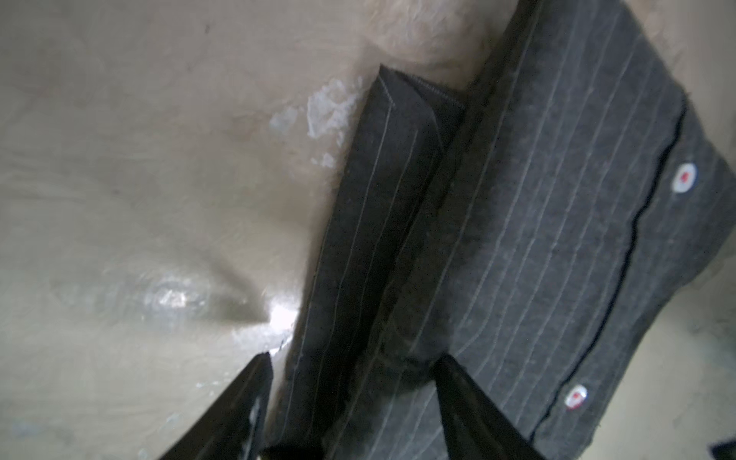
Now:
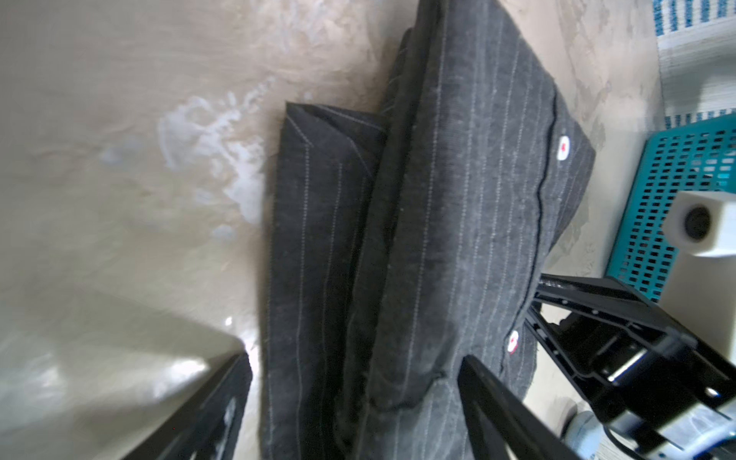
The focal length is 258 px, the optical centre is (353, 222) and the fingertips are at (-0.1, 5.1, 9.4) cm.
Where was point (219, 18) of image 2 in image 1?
[361, 15]
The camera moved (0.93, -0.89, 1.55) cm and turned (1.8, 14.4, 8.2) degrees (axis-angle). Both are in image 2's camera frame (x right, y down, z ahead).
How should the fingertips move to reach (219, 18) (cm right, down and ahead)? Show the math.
Same point in image 1: (361, 15)
Lens distortion: small
With the camera's turn undone = (361, 15) rotated by (-1.8, -14.4, -8.2) degrees = (266, 26)
Disparity in x = 266 - 219 = 47 px
Pixels from centre = 266 - 353 = -87 px
Depth = (focal length * move right - pixels from centre * move ahead) / disparity = (258 * 0.93 - (-87) * 1.55) / 47 = (239.94 - (-134.85)) / 47 = 374.79 / 47 = 8.0 cm
Right of the camera ≈ -4.2 cm
Down from the camera ≈ -5.9 cm
Offset = (right, down, depth) - fingertips = (-4.2, -5.9, 8.0) - (-0.1, 5.1, 9.4) = (-4.1, -11.0, -1.4) cm
Between the fingers? no
